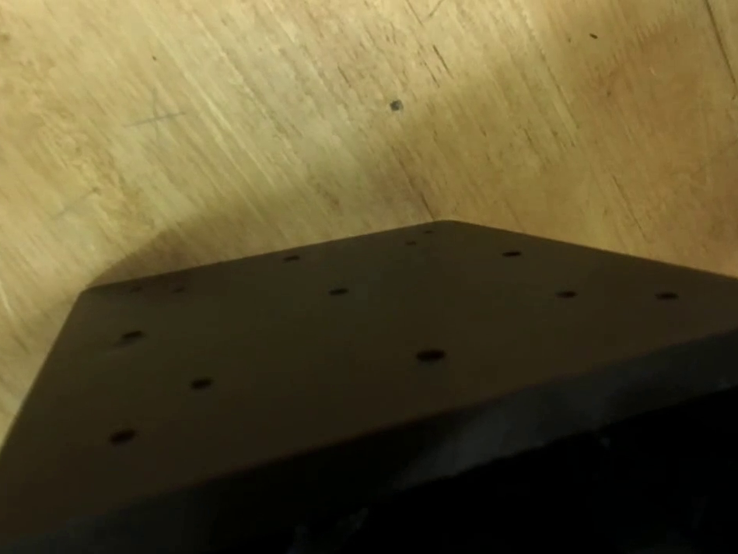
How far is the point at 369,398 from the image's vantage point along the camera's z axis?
8.4 cm

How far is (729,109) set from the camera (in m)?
0.264

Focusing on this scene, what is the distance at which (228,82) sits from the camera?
7.32 inches

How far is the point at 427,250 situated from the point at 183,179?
3.30 inches

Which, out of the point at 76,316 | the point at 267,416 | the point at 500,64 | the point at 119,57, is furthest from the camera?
the point at 500,64

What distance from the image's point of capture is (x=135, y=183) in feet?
0.596

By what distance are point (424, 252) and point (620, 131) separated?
124 millimetres

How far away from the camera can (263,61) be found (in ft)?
0.618

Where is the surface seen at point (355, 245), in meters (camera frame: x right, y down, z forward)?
(-0.005, -0.011, 0.196)

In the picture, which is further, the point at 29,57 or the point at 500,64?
the point at 500,64

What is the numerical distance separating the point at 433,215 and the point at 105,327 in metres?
0.129

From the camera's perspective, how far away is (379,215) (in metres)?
0.215

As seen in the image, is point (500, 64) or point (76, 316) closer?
point (76, 316)

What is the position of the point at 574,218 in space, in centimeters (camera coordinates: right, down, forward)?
(8.6, -2.5, 24.6)

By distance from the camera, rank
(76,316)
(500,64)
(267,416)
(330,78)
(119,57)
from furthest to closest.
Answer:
(500,64), (330,78), (119,57), (76,316), (267,416)

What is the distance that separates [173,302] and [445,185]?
115 millimetres

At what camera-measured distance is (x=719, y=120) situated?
0.263 m

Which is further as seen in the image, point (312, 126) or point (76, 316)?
point (312, 126)

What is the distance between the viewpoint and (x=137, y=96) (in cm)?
17.7

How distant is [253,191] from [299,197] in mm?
16

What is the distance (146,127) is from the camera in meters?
0.180

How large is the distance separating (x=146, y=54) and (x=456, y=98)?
110 millimetres

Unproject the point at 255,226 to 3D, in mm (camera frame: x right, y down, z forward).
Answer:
(-40, -18, 199)
